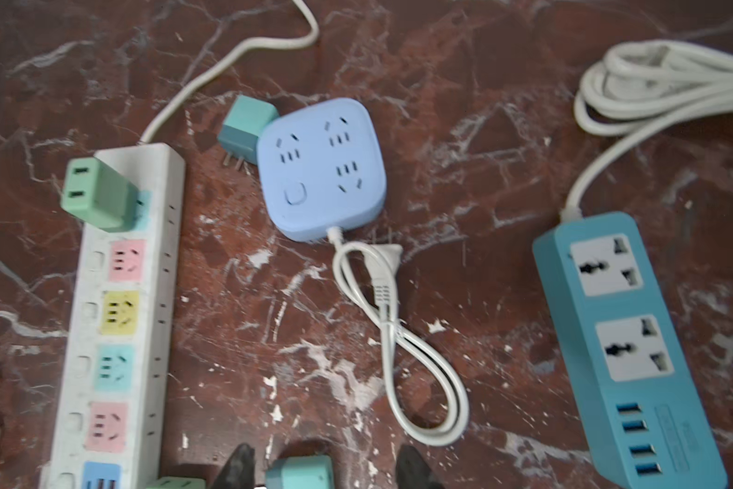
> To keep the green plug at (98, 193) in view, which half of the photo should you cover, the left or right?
Right
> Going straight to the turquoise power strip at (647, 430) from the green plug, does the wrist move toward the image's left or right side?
Right
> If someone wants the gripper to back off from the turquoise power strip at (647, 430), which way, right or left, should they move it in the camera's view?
Left
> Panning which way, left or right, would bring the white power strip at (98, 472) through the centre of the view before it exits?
Left
